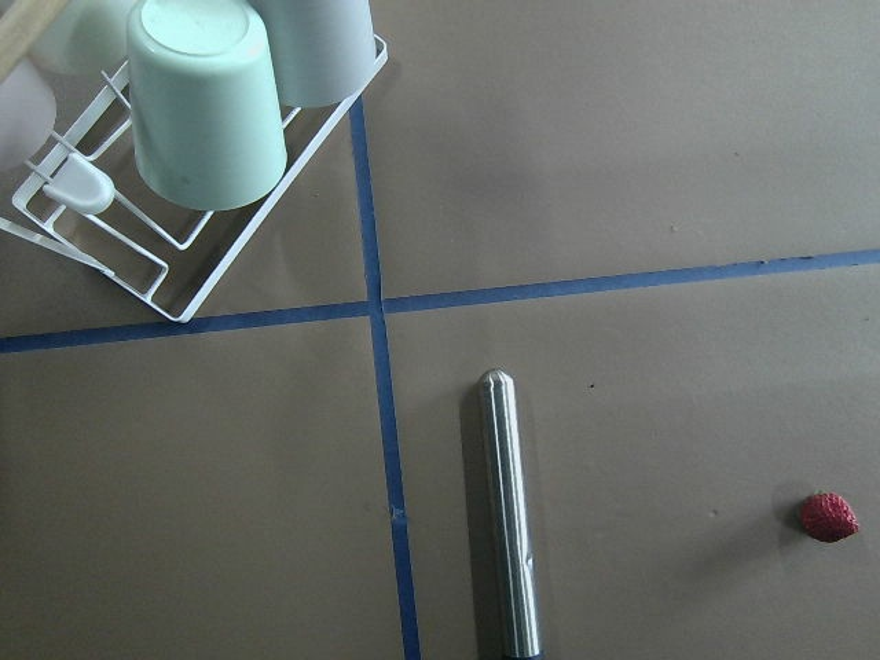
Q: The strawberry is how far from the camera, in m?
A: 0.396 m
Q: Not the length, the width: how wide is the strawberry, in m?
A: 0.029 m
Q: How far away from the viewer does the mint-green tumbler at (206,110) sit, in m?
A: 0.281 m
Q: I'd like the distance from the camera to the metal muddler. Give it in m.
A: 0.387 m
